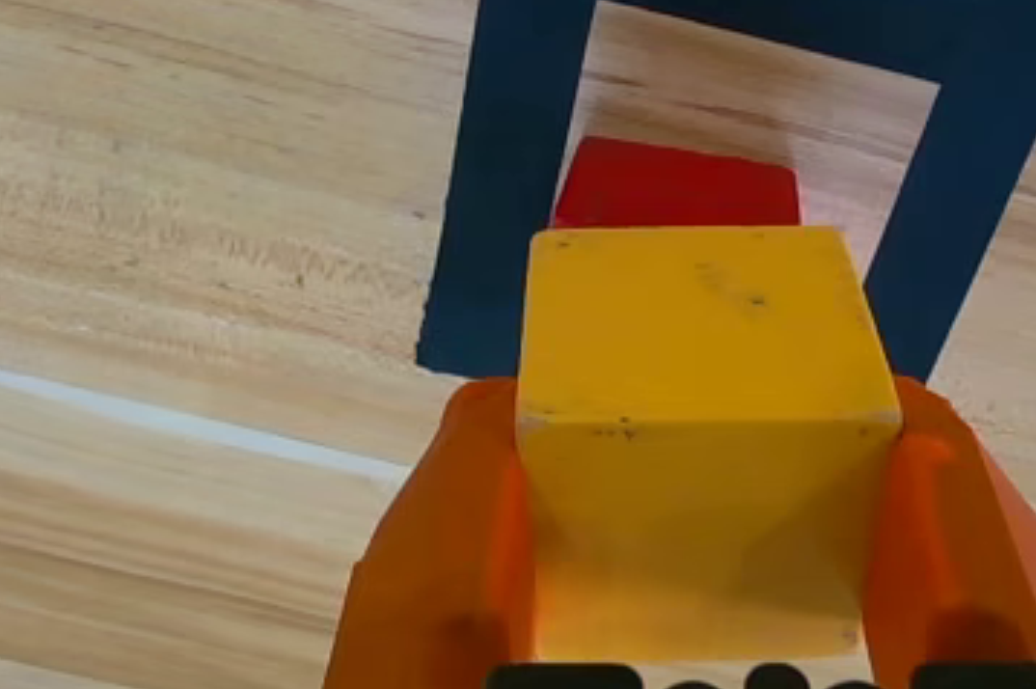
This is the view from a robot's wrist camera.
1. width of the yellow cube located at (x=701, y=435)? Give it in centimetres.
Approximately 3.9 centimetres.
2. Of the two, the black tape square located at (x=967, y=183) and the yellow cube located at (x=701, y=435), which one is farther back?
I'd go with the black tape square.
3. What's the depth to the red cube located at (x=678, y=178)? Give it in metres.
It's roughly 0.199 metres from the lens.
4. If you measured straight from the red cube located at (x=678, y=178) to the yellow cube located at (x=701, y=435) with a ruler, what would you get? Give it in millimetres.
I get 88 millimetres.
